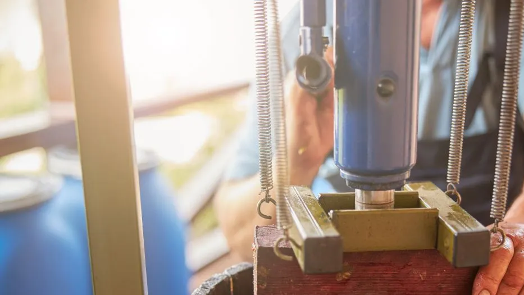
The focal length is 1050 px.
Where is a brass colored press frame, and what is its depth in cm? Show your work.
Location: (383, 228)
Edge pixels: (292, 226), (488, 230)
Apparent size = √((488 - 292)² + (230 - 226)²) = 196 px
Physical size ≈ 20.0 cm
Distance = focal length × physical size / apparent size = 1050 × 20.0 / 196 = 107.1 cm
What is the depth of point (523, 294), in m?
1.162
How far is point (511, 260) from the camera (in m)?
1.161
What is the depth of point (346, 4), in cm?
104.6
